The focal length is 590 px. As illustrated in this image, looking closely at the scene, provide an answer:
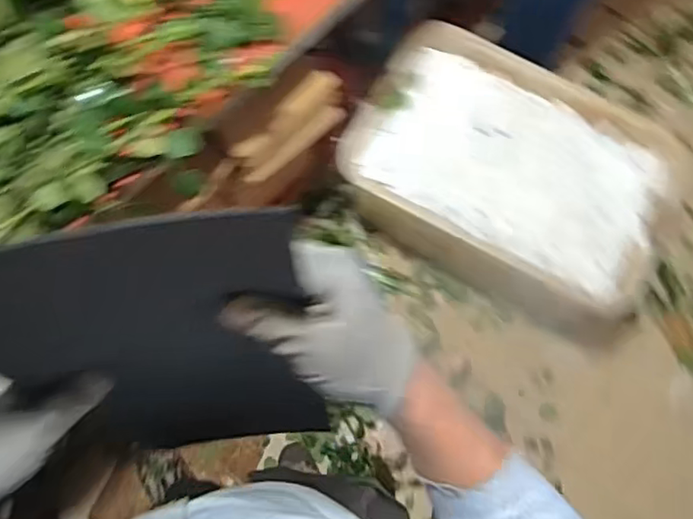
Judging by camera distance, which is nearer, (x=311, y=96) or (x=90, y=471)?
(x=311, y=96)

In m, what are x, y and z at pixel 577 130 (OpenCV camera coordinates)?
(0.547, -0.316, 1.394)

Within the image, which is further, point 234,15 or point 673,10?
point 673,10

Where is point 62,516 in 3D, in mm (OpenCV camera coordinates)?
(-578, 508, 1268)

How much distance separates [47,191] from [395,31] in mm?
953

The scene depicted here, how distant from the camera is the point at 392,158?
1.420m

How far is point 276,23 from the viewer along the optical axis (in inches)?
31.51

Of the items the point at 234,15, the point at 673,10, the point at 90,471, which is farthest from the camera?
the point at 673,10

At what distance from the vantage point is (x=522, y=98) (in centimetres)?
137.9

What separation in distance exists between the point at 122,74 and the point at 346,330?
56.0cm

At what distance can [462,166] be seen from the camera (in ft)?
4.583

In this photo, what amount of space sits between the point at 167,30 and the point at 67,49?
13.2 centimetres

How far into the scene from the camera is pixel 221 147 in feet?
3.321

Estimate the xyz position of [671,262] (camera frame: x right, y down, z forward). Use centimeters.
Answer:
(88.8, -0.6, 166.6)

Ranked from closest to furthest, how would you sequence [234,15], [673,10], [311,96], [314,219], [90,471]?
[234,15]
[311,96]
[90,471]
[314,219]
[673,10]

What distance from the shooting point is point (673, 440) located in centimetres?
159.8

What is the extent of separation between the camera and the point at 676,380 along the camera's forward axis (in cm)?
160.2

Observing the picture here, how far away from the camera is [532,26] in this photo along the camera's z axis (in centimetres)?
139.6

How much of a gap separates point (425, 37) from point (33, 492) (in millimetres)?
1269

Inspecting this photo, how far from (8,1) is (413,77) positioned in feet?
2.955

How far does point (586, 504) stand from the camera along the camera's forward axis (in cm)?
156.3

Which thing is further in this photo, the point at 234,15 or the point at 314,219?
the point at 314,219

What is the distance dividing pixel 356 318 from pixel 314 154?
1194mm
